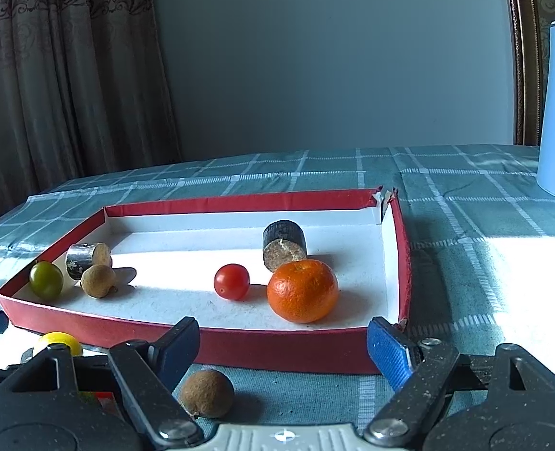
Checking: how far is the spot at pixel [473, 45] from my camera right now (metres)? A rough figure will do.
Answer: ~0.82 metres.
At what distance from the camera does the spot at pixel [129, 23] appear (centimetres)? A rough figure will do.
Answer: ~112 centimetres.
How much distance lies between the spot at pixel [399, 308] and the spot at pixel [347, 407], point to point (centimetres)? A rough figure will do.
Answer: ~6 centimetres.
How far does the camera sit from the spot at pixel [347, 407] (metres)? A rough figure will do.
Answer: ~0.16 metres.
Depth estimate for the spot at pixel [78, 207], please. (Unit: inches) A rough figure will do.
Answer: ~21 inches.
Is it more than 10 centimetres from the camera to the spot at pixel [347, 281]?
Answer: Yep.
